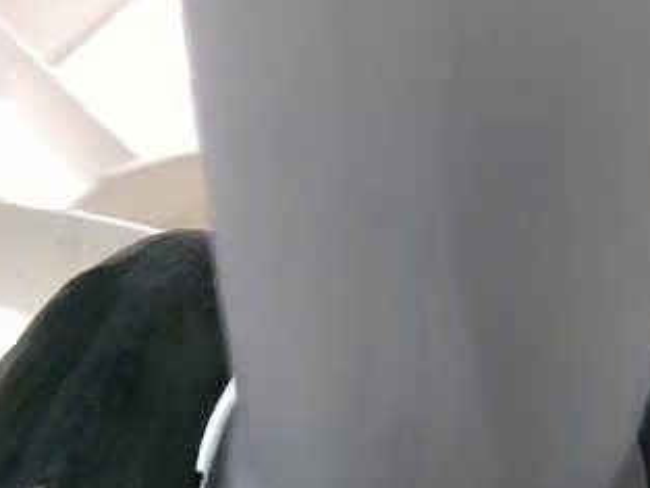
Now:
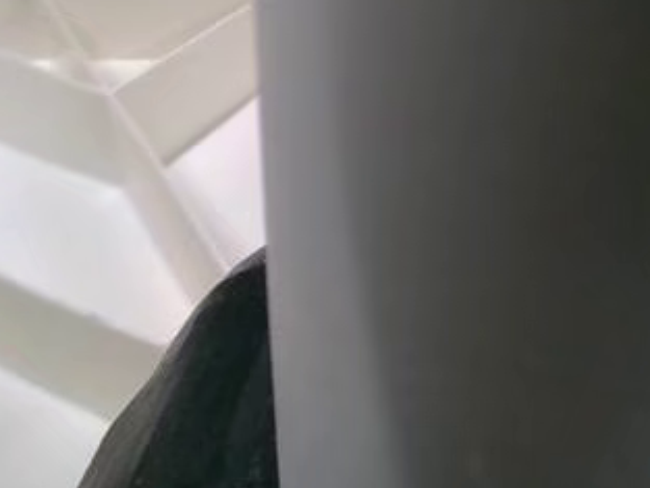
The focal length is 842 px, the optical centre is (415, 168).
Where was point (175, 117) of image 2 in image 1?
[53, 17]
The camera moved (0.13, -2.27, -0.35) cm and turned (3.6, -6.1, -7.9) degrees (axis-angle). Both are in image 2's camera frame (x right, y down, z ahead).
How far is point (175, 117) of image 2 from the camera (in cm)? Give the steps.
In image 1: (53, 17)
Lens distortion: small
Without the rotation = (53, 17) rotated by (-3.6, 6.1, 7.9) degrees = (177, 36)
Disparity in y = 36 - 117 = -81 px
Pixels from centre = 36 - 168 = -132 px
Depth = (focal length × move down - pixels from centre × move ahead) / disparity = (842 × (-2.27) - (-132) × (-0.35)) / (-81) = (-1911.34 - 46.2) / (-81) = -1957.54 / (-81) = 24.2 cm
